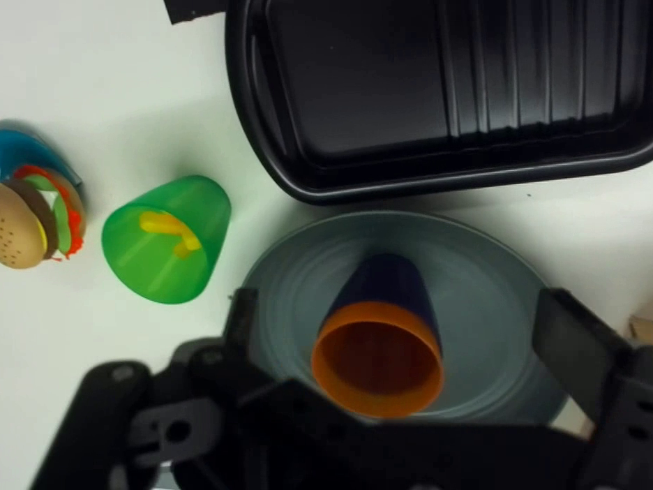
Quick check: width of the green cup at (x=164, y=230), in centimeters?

The physical width of the green cup at (x=164, y=230) comes out to 7.4 cm.

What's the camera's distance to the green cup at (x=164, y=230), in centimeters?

The green cup at (x=164, y=230) lies at roughly 38.5 cm from the camera.

